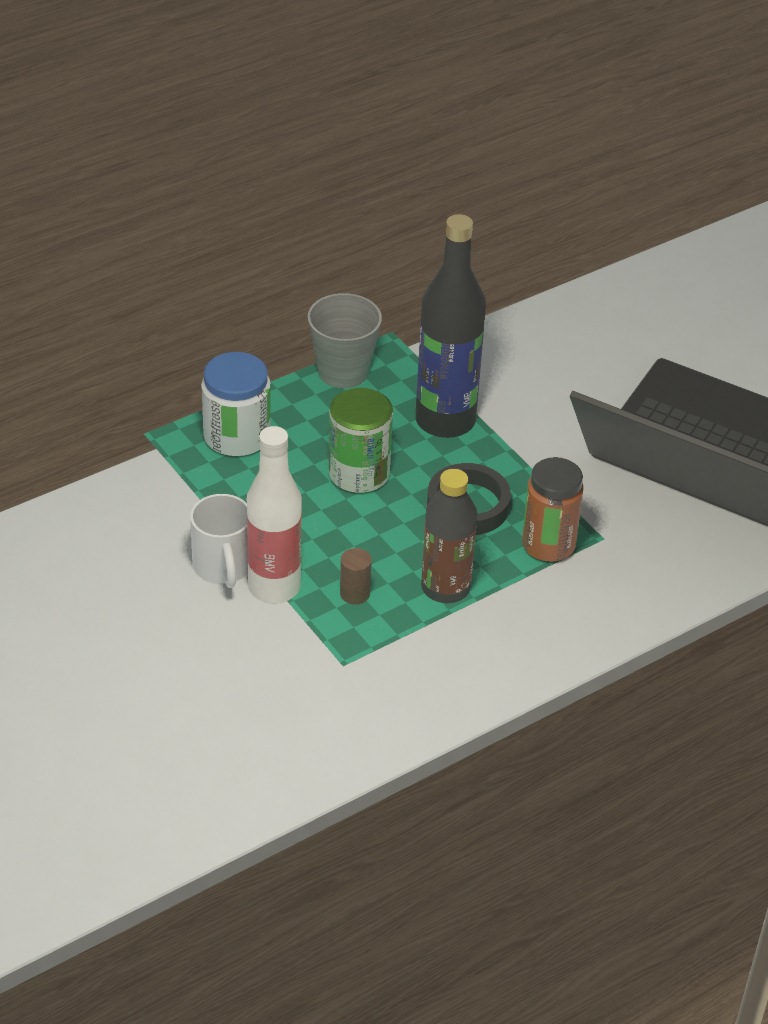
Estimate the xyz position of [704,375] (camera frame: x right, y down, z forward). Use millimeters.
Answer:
(407, -173, 2684)

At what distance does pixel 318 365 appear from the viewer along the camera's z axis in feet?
8.71

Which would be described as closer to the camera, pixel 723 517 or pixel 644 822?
pixel 723 517

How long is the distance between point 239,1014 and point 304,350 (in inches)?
57.07

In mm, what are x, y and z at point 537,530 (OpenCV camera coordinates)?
(176, 21, 2422)

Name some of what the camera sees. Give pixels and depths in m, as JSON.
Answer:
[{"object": "cylinder", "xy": [355, 576], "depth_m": 2.367}, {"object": "bottle", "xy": [451, 339], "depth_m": 2.491}]

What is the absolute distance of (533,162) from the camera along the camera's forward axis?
4484mm

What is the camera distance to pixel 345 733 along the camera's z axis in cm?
226.7

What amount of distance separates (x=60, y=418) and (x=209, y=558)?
154.7 centimetres

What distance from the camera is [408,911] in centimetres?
313.2

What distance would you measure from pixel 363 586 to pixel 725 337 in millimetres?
676

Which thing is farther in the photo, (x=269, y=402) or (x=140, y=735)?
(x=269, y=402)

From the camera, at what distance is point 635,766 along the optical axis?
10.956 ft

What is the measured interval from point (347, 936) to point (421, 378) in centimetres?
95.5

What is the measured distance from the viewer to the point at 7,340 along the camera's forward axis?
401.9 centimetres

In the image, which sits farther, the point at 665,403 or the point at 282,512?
the point at 665,403

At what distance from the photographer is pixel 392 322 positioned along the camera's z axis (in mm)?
4094

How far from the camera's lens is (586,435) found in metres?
2.52
